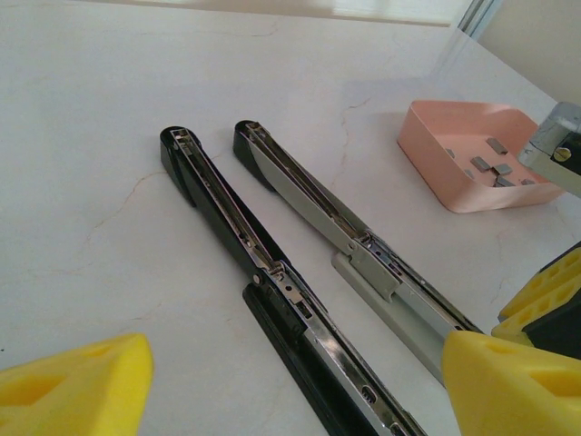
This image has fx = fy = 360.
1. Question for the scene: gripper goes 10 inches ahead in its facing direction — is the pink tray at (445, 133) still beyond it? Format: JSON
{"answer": true}
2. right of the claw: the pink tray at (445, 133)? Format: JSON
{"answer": true}
